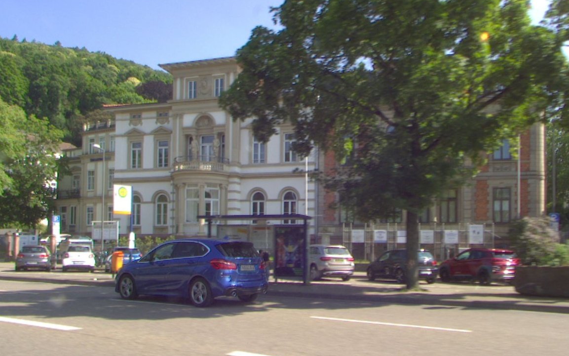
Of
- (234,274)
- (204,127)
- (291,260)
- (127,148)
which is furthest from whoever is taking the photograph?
(127,148)

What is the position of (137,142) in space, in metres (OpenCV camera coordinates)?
(-12.04, -2.74, 40.70)

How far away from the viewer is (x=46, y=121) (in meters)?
59.9

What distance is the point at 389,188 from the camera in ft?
44.3

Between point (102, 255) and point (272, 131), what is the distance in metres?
20.7

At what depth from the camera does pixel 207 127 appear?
38107 millimetres

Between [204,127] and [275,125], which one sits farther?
[204,127]

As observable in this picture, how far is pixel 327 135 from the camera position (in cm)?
1898

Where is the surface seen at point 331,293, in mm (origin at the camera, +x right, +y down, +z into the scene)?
(1334, 3106, 13310)

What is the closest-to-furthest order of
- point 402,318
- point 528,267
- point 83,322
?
point 83,322 < point 402,318 < point 528,267

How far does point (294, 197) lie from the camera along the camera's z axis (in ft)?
141

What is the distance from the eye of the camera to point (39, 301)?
1151 centimetres

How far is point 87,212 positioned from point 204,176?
31.0 meters

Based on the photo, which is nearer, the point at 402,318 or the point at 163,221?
the point at 402,318

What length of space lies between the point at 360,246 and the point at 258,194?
428 inches

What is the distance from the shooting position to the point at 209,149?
38262 mm

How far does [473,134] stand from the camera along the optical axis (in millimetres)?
14378

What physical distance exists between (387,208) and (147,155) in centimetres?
2888

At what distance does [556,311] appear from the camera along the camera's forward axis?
9.99 m

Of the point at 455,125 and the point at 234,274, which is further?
the point at 455,125

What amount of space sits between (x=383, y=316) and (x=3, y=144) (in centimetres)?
5508

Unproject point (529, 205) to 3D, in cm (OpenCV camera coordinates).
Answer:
(1573, 168, 3054)

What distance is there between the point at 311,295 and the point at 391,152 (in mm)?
4384
